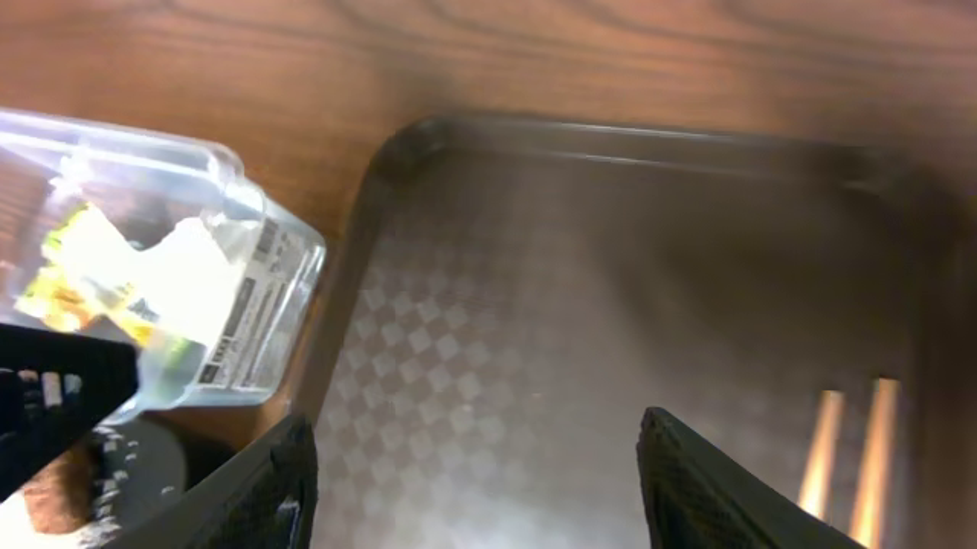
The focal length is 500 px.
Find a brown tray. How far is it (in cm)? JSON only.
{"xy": [622, 269], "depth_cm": 25.4}
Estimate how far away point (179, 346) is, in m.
0.213
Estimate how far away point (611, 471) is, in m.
0.227
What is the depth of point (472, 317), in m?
0.270
